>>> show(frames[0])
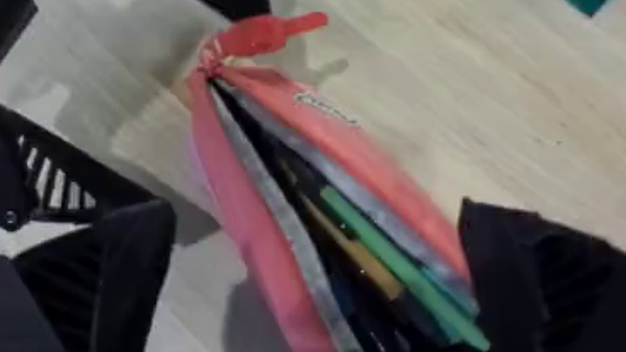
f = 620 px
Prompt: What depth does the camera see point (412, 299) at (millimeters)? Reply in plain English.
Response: It's about 310 mm away.

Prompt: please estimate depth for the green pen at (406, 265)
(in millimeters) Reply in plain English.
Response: Approximately 289 mm.

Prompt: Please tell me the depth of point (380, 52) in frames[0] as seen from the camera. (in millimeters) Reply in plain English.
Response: 376 mm from the camera.

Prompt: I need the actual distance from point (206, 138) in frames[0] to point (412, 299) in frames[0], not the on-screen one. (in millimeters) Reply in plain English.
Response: Estimated: 128 mm.

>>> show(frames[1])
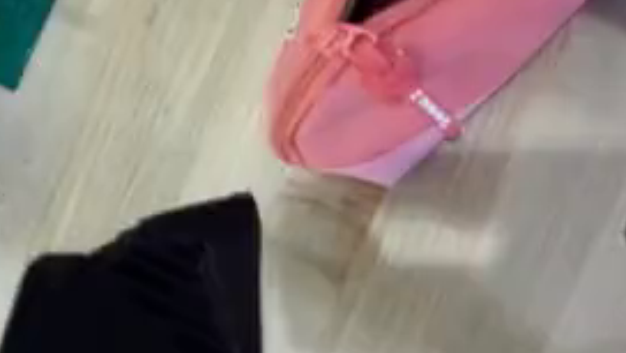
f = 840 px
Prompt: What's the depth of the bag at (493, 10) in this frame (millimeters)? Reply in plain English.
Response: Roughly 313 mm from the viewpoint.

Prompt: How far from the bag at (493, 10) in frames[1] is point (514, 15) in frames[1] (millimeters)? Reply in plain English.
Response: The distance is about 10 mm.

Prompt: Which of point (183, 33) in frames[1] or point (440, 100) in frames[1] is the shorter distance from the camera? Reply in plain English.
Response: The closer one is point (440, 100) in frames[1].

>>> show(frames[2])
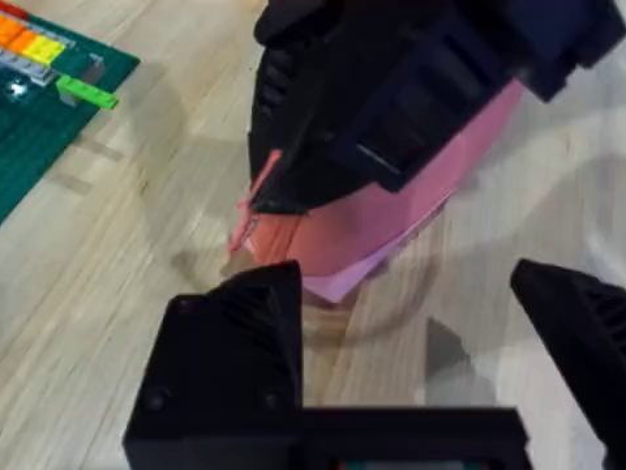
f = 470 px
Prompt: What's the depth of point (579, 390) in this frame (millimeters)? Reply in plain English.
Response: Maybe 169 mm.

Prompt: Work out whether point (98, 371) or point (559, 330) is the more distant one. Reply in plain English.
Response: I'd go with point (98, 371).

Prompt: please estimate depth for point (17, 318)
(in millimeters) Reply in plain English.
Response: Close to 238 mm.

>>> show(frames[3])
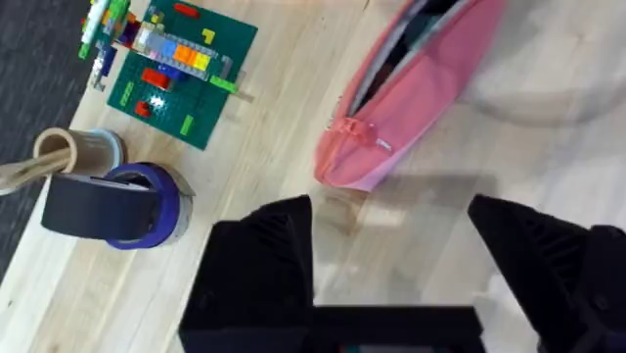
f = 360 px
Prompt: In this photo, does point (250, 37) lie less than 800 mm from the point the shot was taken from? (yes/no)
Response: yes

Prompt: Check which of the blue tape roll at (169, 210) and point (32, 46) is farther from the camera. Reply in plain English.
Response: Point (32, 46) is further away.

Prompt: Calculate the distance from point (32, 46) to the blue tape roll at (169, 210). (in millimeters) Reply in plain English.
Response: It's about 1886 mm.

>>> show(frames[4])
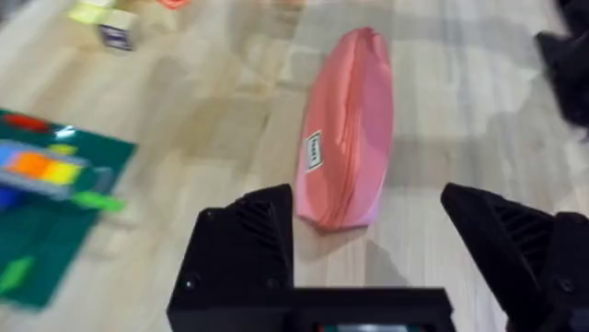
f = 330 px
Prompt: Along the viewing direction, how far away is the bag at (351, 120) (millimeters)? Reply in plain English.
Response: About 273 mm.

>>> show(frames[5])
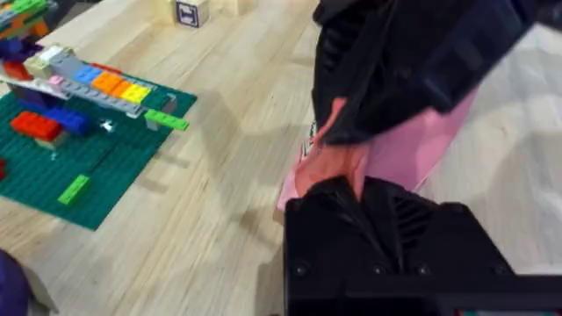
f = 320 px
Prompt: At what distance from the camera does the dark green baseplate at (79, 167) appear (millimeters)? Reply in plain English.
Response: Roughly 261 mm.

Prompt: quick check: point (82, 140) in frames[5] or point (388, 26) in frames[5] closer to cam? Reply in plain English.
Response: Looks like point (388, 26) in frames[5].

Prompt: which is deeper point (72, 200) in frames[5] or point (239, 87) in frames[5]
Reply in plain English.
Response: Point (239, 87) in frames[5], it's more distant.

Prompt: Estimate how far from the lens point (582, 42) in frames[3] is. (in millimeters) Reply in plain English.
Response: That's 341 mm.

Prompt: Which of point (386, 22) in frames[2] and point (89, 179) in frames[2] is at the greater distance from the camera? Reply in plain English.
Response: It would be point (89, 179) in frames[2].

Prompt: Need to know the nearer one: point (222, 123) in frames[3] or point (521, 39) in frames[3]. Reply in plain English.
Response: The nearer one is point (521, 39) in frames[3].

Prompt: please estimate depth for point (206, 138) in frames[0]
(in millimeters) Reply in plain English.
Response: Close to 290 mm.

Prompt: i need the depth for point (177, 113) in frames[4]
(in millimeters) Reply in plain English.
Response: Approximately 355 mm.

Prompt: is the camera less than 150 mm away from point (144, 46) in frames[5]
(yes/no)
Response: no

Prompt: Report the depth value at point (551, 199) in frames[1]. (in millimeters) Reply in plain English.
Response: Around 378 mm.

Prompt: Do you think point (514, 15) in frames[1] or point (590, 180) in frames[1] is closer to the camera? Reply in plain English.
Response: That's point (514, 15) in frames[1].

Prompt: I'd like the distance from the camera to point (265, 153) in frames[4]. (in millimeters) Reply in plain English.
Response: 348 mm, roughly.

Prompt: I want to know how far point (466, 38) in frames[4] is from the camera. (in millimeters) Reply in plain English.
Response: 523 mm or so.

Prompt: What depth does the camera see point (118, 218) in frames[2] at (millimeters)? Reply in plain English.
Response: 276 mm.

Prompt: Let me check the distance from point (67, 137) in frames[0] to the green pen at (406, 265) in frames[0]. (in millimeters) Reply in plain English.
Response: Somewhere around 229 mm.

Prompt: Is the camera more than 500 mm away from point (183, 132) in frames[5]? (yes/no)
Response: no

